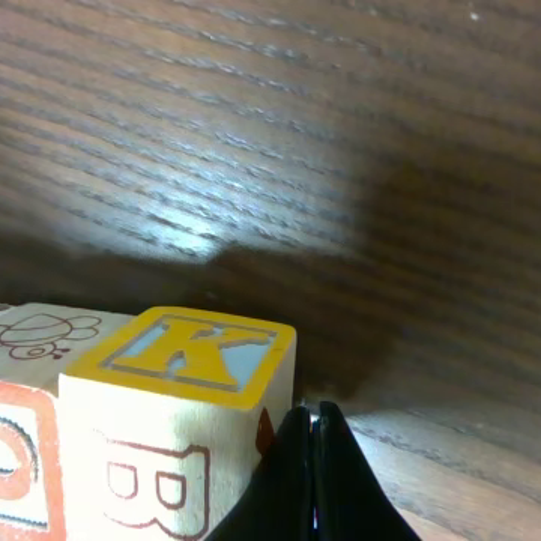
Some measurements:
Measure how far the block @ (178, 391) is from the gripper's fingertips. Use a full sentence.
The Euclidean distance from the gripper fingertips to the block @ (178, 391) is 1.3 in.
